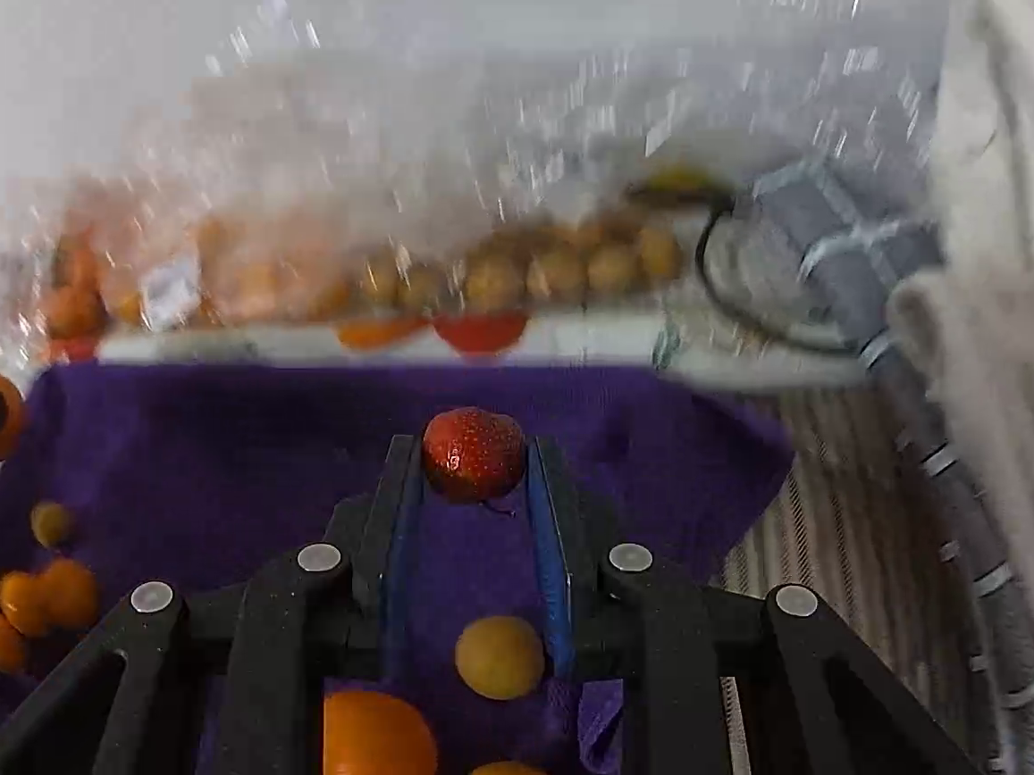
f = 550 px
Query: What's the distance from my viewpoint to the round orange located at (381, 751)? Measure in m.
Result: Roughly 0.109 m
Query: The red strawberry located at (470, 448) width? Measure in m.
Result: Roughly 0.021 m
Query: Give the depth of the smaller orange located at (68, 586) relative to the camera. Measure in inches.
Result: Roughly 6.7 in
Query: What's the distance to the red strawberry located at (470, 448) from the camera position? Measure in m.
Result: Roughly 0.109 m
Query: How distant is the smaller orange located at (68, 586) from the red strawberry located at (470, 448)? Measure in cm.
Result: Roughly 20.7 cm
